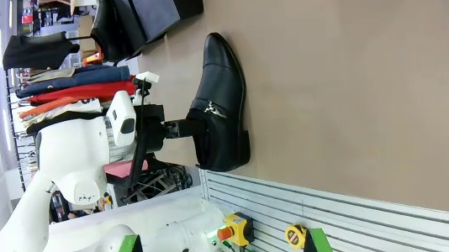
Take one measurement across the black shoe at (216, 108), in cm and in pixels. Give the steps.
Physical size ≈ 26.8 cm
Endpoints: (211, 34), (221, 170)
Size in the image = √((221 − 211)² + (170 − 34)²) = 136 px
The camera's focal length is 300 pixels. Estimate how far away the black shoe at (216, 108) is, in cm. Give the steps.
Depth = focal length × physical size / size in the image = 300 × 26.8 / 136 = 59.1 cm
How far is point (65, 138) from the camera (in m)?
0.457
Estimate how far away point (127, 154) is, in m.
0.521
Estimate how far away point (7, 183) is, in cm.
546.3
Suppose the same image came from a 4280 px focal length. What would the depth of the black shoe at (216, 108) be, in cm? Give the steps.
Depth = focal length × physical size / size in the image = 4280 × 26.8 / 136 = 843.4 cm
